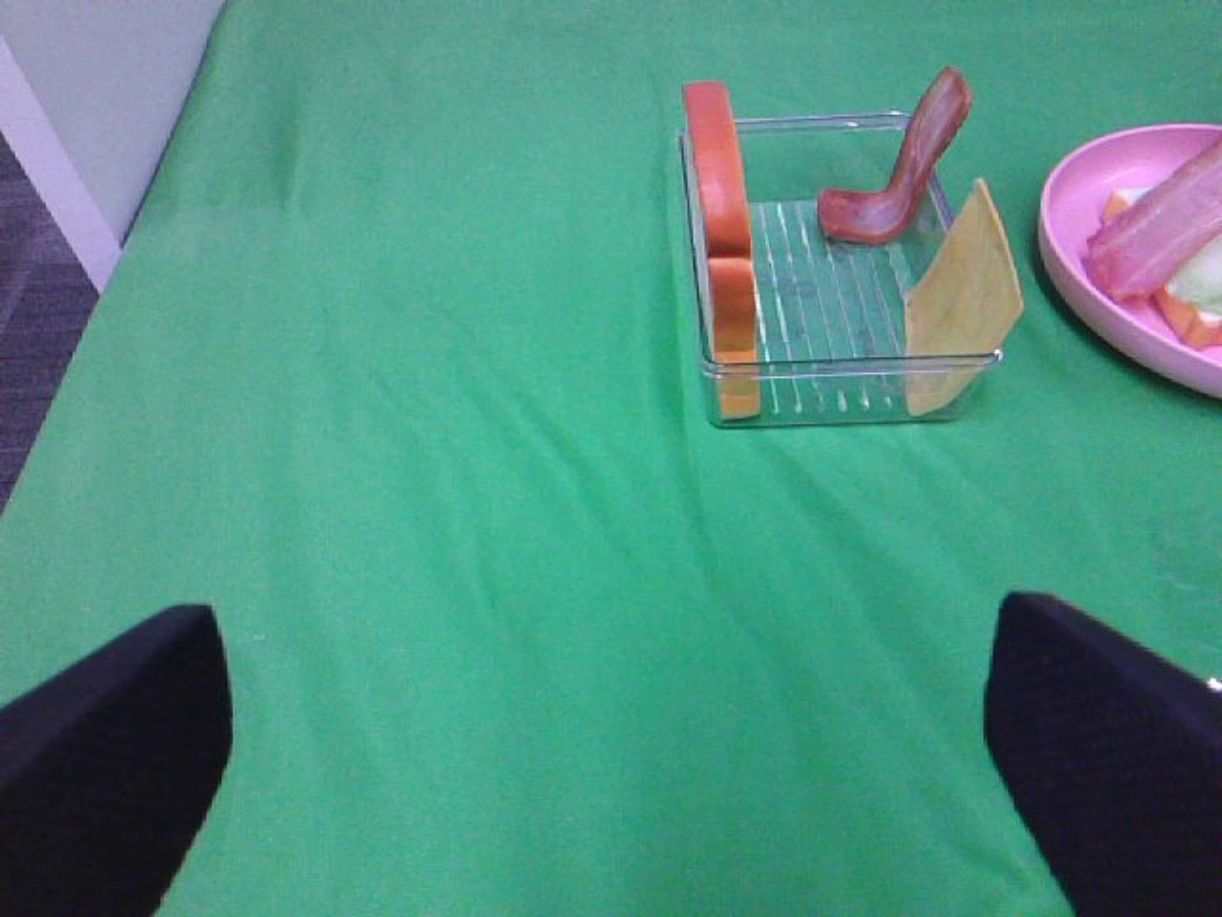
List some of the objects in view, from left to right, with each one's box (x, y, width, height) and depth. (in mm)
- clear rectangular basket: [680, 111, 322, 317]; 497 mm
- orange brown bar: [684, 82, 76, 336]; 398 mm
- reddish brown curved object: [817, 67, 155, 178]; 540 mm
- pink bowl: [1039, 124, 183, 273]; 537 mm
- pink oblong object: [1083, 139, 139, 163]; 487 mm

